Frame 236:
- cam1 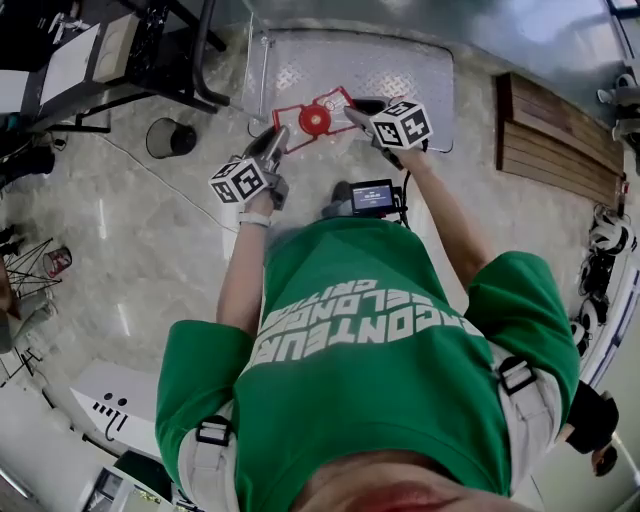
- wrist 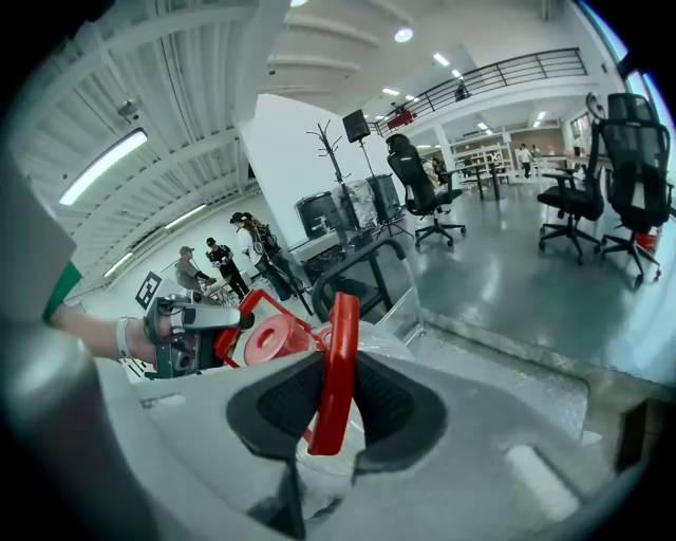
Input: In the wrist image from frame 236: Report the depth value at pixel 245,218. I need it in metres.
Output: 2.1 metres
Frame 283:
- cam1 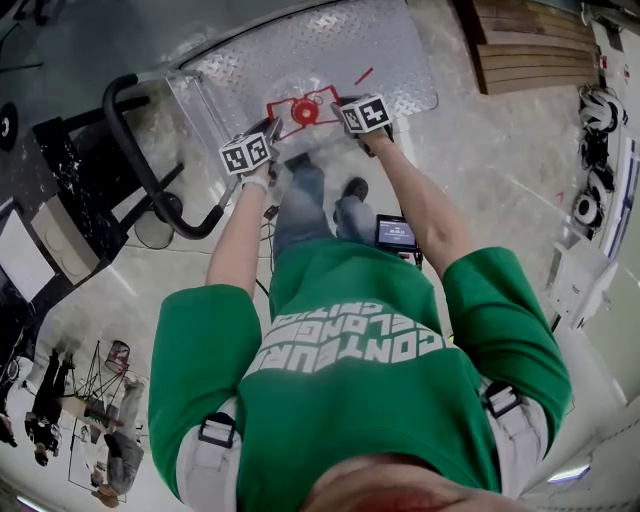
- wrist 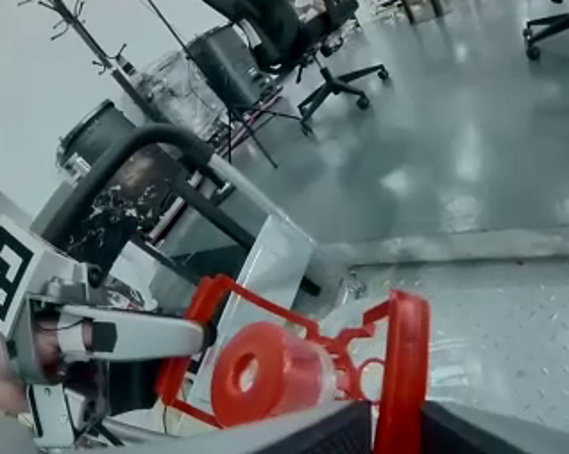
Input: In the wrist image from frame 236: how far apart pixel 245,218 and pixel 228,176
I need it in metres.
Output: 2.0 metres
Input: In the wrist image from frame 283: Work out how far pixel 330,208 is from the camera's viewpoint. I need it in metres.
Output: 1.0 metres
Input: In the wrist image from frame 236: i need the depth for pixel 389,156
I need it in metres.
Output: 1.4 metres
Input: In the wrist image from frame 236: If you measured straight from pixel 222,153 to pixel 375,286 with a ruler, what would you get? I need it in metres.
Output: 3.4 metres
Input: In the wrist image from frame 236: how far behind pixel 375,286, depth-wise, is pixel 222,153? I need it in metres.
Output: 0.8 metres
